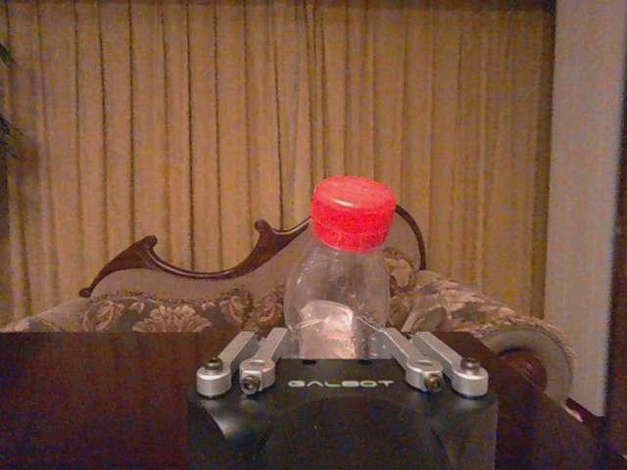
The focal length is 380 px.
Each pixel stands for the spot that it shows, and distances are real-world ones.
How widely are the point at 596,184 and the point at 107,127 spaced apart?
8.725 ft

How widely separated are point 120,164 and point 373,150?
1584 mm

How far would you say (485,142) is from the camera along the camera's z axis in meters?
2.422

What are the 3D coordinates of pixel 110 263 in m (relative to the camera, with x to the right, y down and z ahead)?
(-0.987, 0.130, 1.891)

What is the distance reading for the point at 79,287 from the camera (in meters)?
2.441

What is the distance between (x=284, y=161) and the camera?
2390mm

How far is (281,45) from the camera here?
2.336 meters

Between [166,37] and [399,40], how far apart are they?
1.435m

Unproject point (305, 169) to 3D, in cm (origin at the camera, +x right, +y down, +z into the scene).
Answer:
(-2.5, -42.2, 238.5)

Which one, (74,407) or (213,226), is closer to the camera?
(74,407)

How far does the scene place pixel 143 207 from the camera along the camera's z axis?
2409 mm

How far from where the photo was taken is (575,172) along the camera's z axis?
72.66 inches

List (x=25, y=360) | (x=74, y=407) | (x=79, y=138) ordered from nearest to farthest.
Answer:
(x=74, y=407) → (x=25, y=360) → (x=79, y=138)

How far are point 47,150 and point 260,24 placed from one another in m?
1.524

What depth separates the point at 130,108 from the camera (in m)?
2.344

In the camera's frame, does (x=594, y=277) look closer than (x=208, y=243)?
Yes

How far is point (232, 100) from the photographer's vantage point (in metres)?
2.353

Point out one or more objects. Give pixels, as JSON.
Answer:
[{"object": "bottle", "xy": [338, 274]}]
